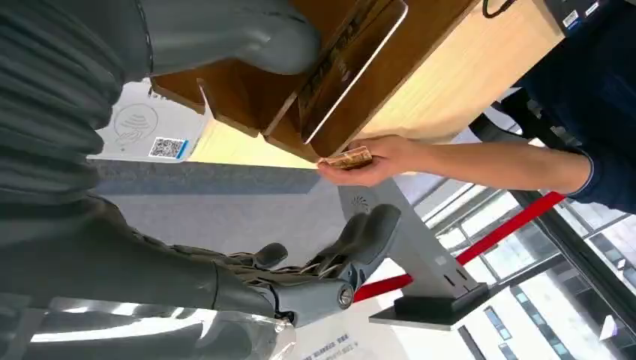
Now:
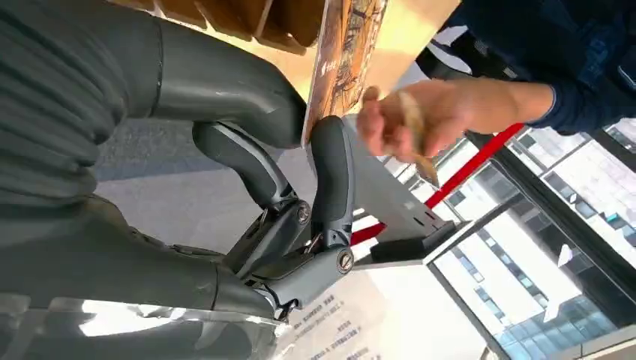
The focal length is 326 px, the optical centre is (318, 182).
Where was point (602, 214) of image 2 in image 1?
out of view
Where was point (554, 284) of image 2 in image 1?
[595, 359]
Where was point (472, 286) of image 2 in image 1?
[498, 343]
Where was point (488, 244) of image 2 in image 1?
[519, 299]
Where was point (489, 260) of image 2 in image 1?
[519, 319]
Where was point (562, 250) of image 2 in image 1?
[606, 320]
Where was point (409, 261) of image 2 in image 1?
[436, 325]
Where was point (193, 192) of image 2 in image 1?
[221, 214]
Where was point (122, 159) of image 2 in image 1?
[160, 177]
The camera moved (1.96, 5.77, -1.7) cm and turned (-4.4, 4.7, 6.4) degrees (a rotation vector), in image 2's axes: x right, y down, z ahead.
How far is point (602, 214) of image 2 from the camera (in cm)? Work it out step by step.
Match in image 1: out of view, so can't triangulate
Estimated depth: about 297.4 cm
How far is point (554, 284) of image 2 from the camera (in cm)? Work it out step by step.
Match in image 1: (595, 359)
Lens distortion: small
Corrected for the turn = (595, 359) rotated by (4.4, -4.7, -6.4) degrees = (559, 291)
Parallax in y = 291 - 284 = 7 px, too small to triangulate
Estimated depth: about 314.2 cm
